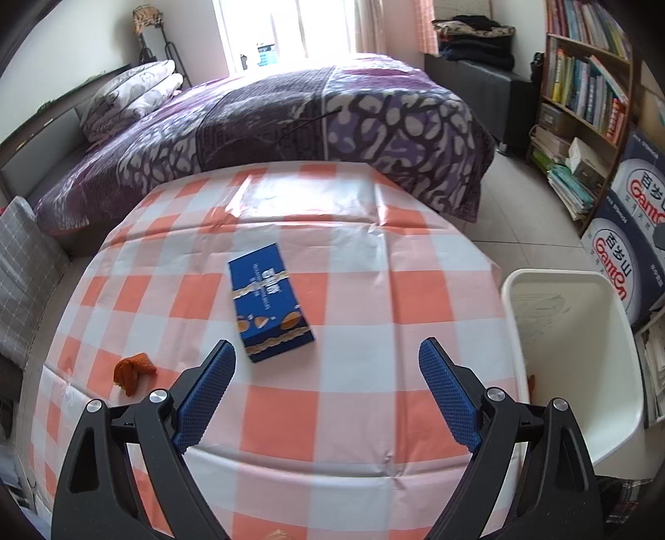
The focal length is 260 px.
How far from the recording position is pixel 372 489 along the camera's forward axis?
12.8 cm

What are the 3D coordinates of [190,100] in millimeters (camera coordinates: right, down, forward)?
(-597, -757, 799)

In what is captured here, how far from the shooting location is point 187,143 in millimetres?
420

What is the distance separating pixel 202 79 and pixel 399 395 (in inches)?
113.14

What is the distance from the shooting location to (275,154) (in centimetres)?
42.0

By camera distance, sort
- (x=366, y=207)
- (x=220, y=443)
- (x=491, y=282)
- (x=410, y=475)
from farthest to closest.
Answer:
1. (x=366, y=207)
2. (x=491, y=282)
3. (x=220, y=443)
4. (x=410, y=475)

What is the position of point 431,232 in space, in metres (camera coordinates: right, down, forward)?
(0.117, -0.048, 0.271)

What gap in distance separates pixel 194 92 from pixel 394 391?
176.7 cm

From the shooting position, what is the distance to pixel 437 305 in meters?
0.209

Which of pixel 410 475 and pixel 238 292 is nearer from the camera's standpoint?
pixel 410 475

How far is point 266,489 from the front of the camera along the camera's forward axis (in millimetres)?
132

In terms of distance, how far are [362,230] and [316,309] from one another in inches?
4.12

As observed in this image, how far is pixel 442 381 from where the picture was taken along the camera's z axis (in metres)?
0.085

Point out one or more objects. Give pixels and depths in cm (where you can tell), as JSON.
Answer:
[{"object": "purple cover", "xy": [291, 112], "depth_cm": 38.4}, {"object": "orange-and-white checked table", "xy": [353, 258], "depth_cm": 25.1}, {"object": "flat blue snack box", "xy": [268, 302], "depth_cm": 21.0}, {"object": "white bin", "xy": [578, 357]}]

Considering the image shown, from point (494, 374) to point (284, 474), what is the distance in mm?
178

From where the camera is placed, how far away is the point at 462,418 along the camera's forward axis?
66 mm

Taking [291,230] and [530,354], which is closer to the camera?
[291,230]

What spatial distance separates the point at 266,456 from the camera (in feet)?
0.489
